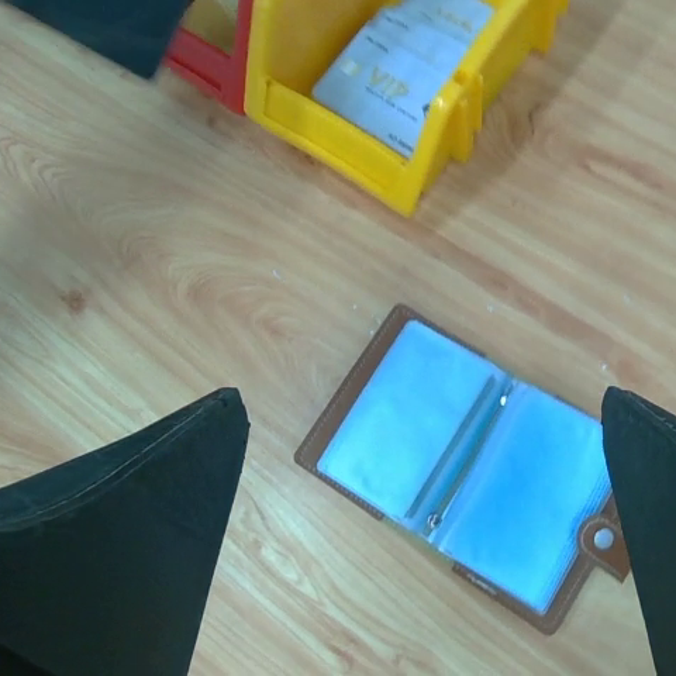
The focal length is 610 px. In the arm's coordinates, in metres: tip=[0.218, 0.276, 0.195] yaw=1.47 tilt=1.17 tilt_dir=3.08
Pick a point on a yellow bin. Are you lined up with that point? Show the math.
Yellow bin: pixel (303, 28)
Spot straight below the gripper: (443, 462)
Gap right in the picture ≈ -0.073 m
Gap up in the picture ≈ 0.236 m
Picture right, in the arm's axes = (cos(yaw), sin(yaw)) = (cos(1.47), sin(1.47)) = (0.101, 0.995)
Picture up, in the arm's axes = (-sin(yaw), cos(yaw)) = (-0.995, 0.101)
Move = gap right × picture right + gap up × picture up = -0.073 × (0.101, 0.995) + 0.236 × (-0.995, 0.101) = (-0.242, -0.049) m
Target = tip + move = (0.218, 0.276) + (-0.242, -0.049) = (-0.024, 0.227) m
Distance to move = √((-0.242)² + (-0.049)²) = 0.247 m
Lined up (within 0.02 m)? 0.247 ≥ 0.02, so no
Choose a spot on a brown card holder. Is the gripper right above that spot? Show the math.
Brown card holder: pixel (602, 538)
Spot straight below the gripper: (443, 462)
Gap right in the picture ≈ 0.074 m
Gap up in the picture ≈ -0.037 m
Picture right, in the arm's axes = (cos(yaw), sin(yaw)) = (cos(1.47), sin(1.47)) = (0.101, 0.995)
Picture up, in the arm's axes = (-sin(yaw), cos(yaw)) = (-0.995, 0.101)
Move = gap right × picture right + gap up × picture up = 0.074 × (0.101, 0.995) + (-0.037) × (-0.995, 0.101) = (0.044, 0.070) m
Target = tip + move = (0.218, 0.276) + (0.044, 0.070) = (0.262, 0.346) m
Distance to move = √(0.044² + 0.070²) = 0.083 m
Lined up (within 0.02 m)? 0.083 ≥ 0.02, so no
